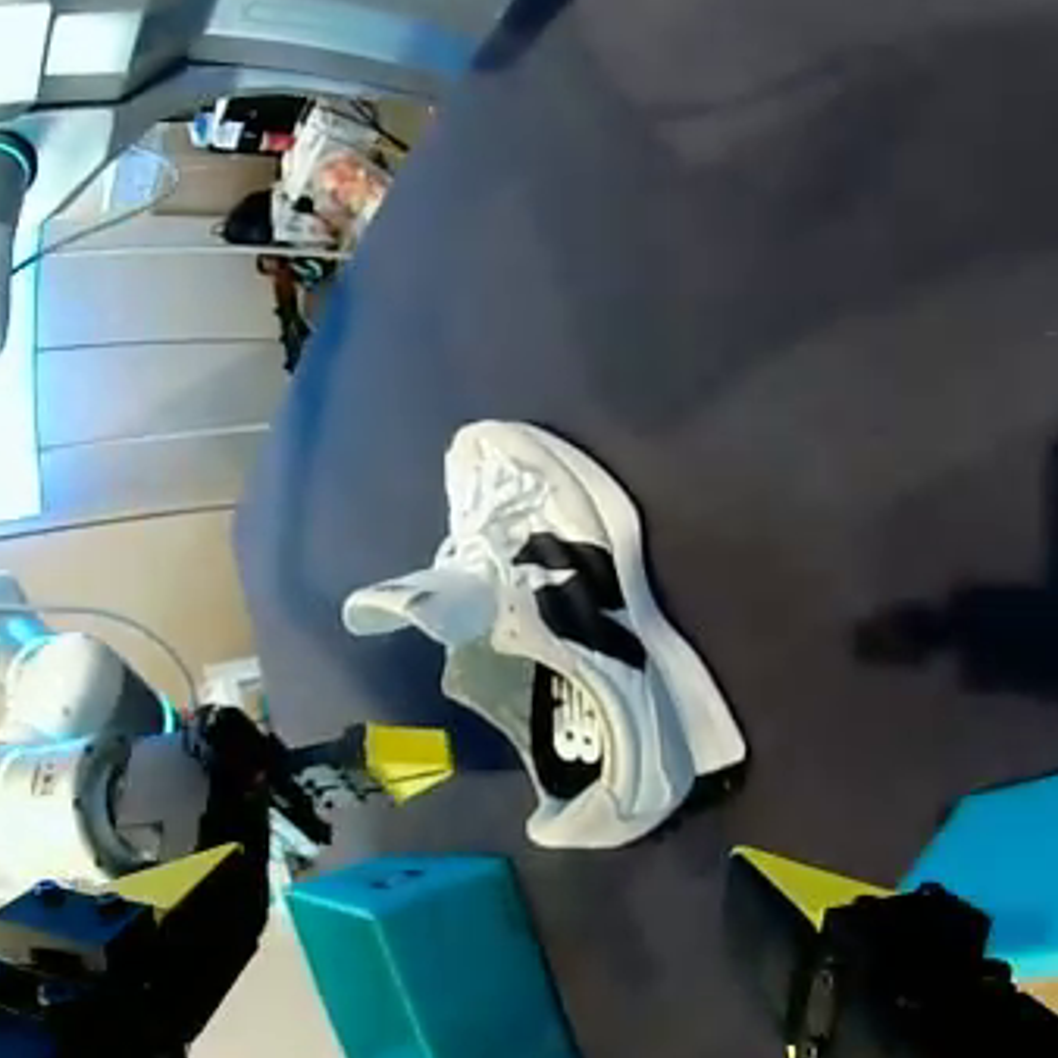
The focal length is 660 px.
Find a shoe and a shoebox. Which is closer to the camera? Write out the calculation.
Shoe: at (539, 608), depth ~ 35.1 cm
Shoebox: at (427, 968), depth ~ 49.7 cm
Comparison: 35.1 < 49.7
Answer: shoe
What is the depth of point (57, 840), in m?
0.292
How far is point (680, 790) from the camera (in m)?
0.333
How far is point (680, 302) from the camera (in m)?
0.335
